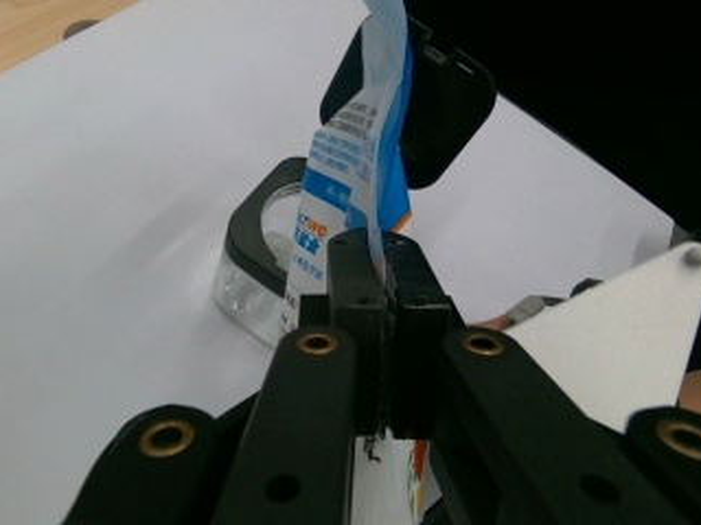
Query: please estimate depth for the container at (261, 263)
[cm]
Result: Its depth is about 22.1 centimeters.
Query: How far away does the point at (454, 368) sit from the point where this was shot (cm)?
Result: About 7.1 centimeters from the camera.
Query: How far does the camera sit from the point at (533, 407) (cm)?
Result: 6.2 centimeters, roughly.
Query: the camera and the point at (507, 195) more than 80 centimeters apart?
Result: No.
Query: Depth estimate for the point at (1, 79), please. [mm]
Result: Depth: 306 millimeters.
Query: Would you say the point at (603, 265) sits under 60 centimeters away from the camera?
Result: Yes.
